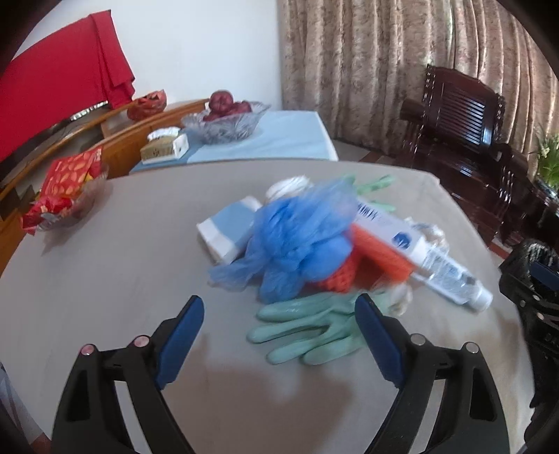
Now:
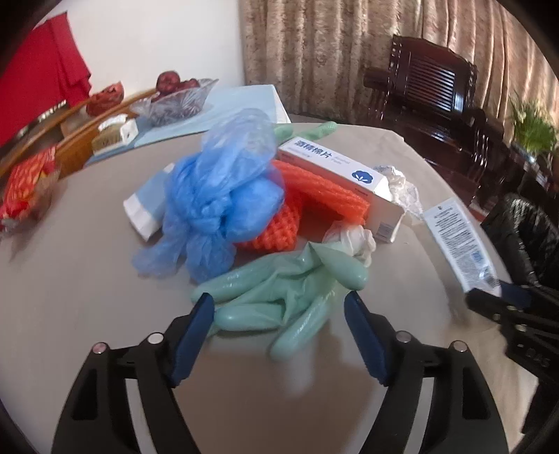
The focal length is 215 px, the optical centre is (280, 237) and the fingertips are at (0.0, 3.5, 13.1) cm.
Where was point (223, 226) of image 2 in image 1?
[300, 267]
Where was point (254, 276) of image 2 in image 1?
[312, 307]
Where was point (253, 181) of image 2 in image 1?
[332, 238]
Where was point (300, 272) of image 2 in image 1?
[349, 312]
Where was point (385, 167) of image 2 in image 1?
[426, 226]
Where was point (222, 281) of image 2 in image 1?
[286, 305]
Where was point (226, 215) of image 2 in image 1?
[305, 260]
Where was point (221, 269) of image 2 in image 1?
[288, 297]
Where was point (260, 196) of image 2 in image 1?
[335, 251]
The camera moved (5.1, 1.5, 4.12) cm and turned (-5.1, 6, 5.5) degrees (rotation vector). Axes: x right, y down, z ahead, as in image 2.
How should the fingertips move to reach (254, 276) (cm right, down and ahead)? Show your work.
Same point in image 1: (312, 307)
Lens distortion: too large to triangulate
Estimated depth ≈ 14.3 cm
Right of the camera = (x - centre x) × depth / focal length = (254 - 280) × 14.3 / 215 = -1.7 cm
Down from the camera = (y - centre y) × depth / focal length = (276 - 237) × 14.3 / 215 = 2.6 cm
Offset = (right, down, depth) - fingertips = (-1.7, 2.6, 14.3) - (0.0, 3.5, 13.1) = (-1.7, -0.9, 1.2) cm
If I closed now, would that point be between the fingertips? maybe
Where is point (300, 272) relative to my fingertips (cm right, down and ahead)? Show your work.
Same point in image 1: (349, 312)
Lens distortion: too large to triangulate
Estimated depth ≈ 13.9 cm
Right of the camera = (x - centre x) × depth / focal length = (300 - 280) × 13.9 / 215 = 1.3 cm
Down from the camera = (y - centre y) × depth / focal length = (272 - 237) × 13.9 / 215 = 2.3 cm
Offset = (right, down, depth) - fingertips = (1.3, 2.3, 13.9) - (0.0, 3.5, 13.1) = (1.3, -1.2, 0.8) cm
If I closed now, would that point be between the fingertips? maybe
